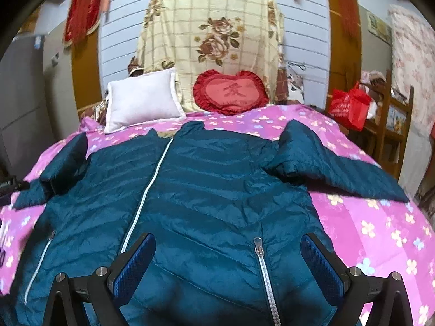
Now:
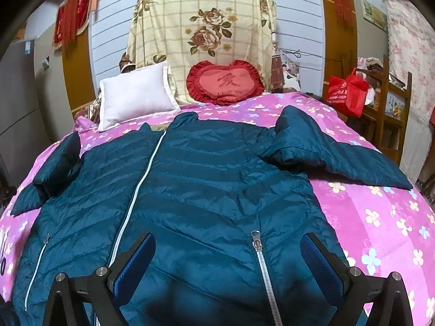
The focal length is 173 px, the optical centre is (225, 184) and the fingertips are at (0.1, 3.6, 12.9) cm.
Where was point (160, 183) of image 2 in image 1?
[168, 189]
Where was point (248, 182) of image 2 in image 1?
[252, 192]
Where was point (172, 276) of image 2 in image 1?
[179, 277]
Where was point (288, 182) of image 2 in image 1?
[289, 194]
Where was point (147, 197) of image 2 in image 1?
[155, 202]
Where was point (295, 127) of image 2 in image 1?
[298, 142]
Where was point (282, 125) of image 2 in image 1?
[285, 139]
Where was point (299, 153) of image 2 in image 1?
[301, 167]
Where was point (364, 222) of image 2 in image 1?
[360, 233]
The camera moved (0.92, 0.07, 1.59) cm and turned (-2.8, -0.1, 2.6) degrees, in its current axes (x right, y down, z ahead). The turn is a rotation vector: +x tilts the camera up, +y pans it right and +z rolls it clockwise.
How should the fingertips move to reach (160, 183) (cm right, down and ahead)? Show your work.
Same point in image 1: (168, 189)
Lens distortion: small
Corrected for the turn = (168, 189) rotated by (2.8, 0.1, -2.6) degrees = (168, 183)
Disparity in x = 168 - 160 = 8 px, too small to triangulate
Depth by eye ≈ 27.5 cm
Right of the camera ≈ -10.8 cm
Down from the camera ≈ -0.3 cm
From the fingertips = (right, down, depth) - fingertips = (-10.8, -0.3, 27.5) - (0.1, 3.6, 12.9) = (-10.9, -3.9, 14.6) cm
Between the fingers? no
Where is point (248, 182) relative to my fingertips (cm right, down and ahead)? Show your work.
Same point in image 1: (252, 192)
Lens distortion: small
Corrected for the turn = (252, 192) rotated by (2.8, 0.1, -2.6) degrees = (252, 182)
Disparity in x = 252 - 248 = 4 px, too small to triangulate
Depth by eye ≈ 27.5 cm
Right of the camera ≈ 3.8 cm
Down from the camera ≈ -0.4 cm
From the fingertips = (right, down, depth) - fingertips = (3.8, -0.4, 27.5) - (0.1, 3.6, 12.9) = (3.7, -4.0, 14.6) cm
Between the fingers? no
